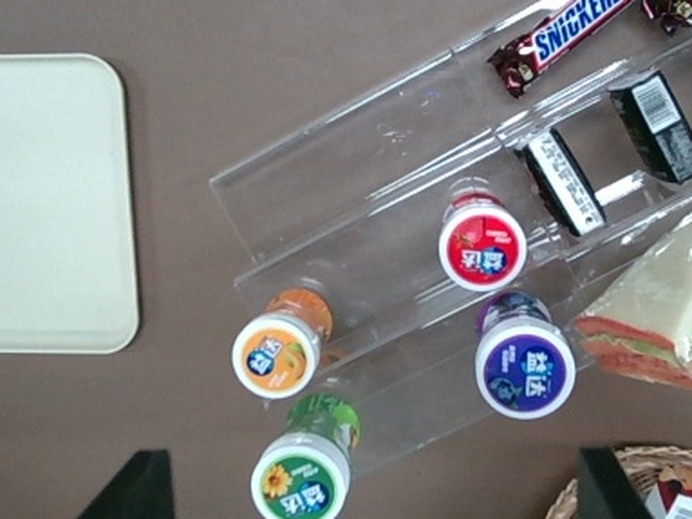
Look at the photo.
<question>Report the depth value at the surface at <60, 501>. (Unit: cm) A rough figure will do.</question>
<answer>71cm</answer>
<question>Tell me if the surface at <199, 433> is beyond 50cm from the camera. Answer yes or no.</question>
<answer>yes</answer>
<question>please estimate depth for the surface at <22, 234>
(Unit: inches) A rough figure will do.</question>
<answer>26in</answer>
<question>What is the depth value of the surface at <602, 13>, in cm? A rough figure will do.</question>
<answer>50cm</answer>
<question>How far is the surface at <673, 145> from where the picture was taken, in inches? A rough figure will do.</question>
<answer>17in</answer>
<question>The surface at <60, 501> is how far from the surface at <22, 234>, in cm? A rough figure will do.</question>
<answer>26cm</answer>
